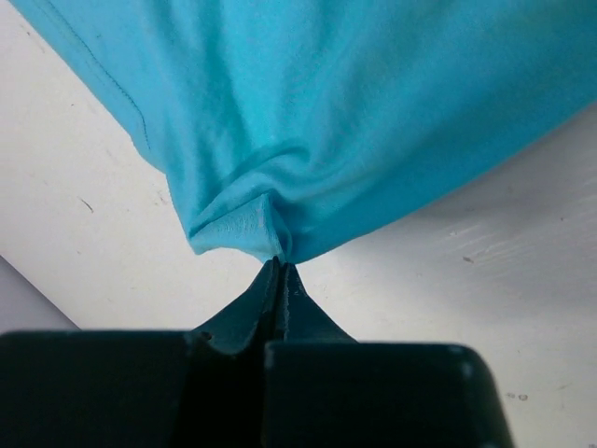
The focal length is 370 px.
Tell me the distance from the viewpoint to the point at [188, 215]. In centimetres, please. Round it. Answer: 19 cm.
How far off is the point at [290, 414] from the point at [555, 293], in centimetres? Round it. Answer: 15 cm.
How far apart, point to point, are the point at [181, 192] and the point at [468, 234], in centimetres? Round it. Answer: 13 cm.
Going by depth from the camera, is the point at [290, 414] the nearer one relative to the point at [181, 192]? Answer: Yes.
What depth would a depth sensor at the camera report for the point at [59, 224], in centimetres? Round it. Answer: 29 cm.
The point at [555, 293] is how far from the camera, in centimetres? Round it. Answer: 14 cm.
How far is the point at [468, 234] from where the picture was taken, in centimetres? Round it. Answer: 14 cm.
